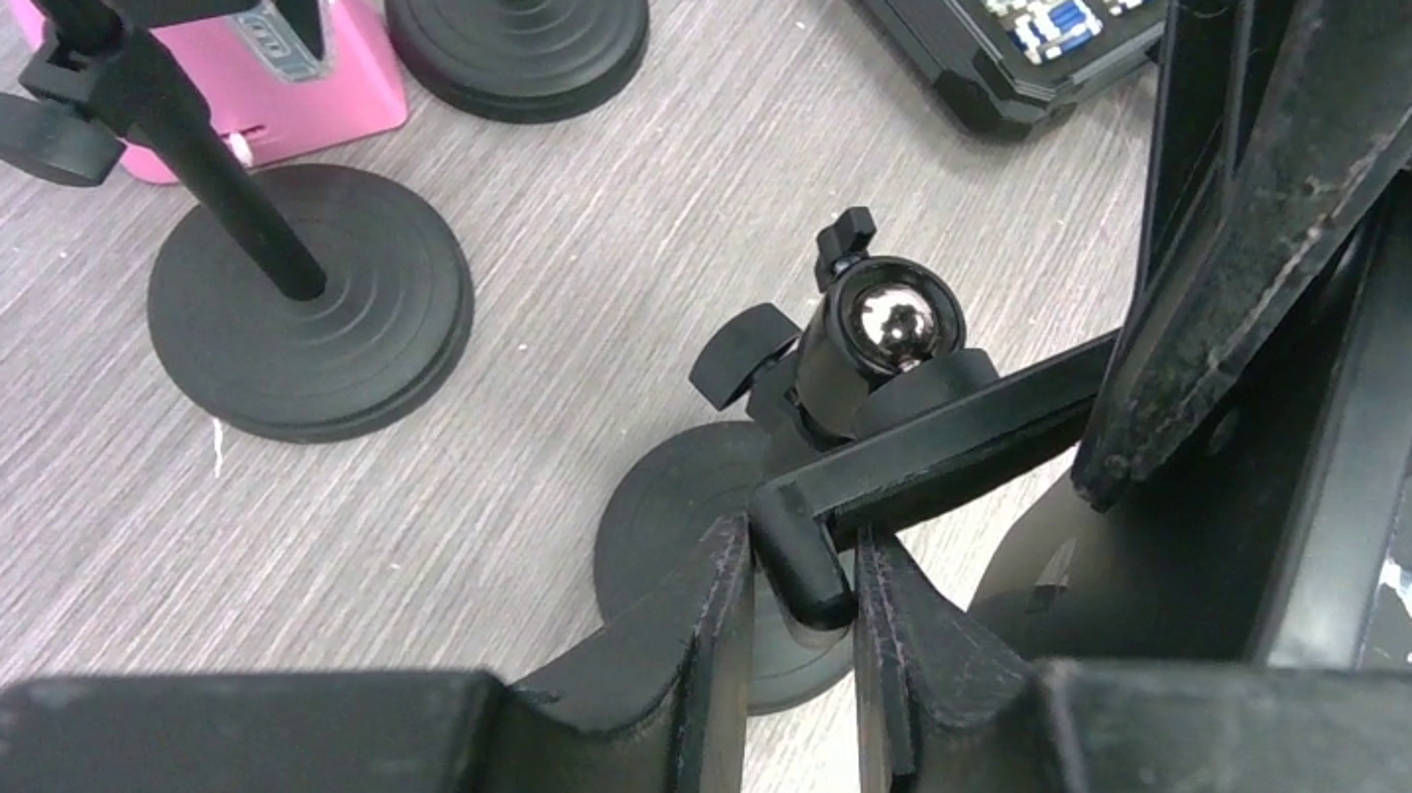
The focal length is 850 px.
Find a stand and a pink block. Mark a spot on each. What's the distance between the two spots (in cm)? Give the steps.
Stand: at (518, 36), depth ≈ 36.2 cm
Pink block: at (292, 117), depth ≈ 32.4 cm
Gap across the image ≈ 8.9 cm
Depth gap = 36.2 − 32.4 = 3.8 cm
Total distance = √(gap across the image² + depth gap²) = √(8.9² + 3.8²) = 9.7 cm
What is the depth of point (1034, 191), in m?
0.41
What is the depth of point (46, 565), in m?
0.29
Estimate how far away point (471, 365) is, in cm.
33.8
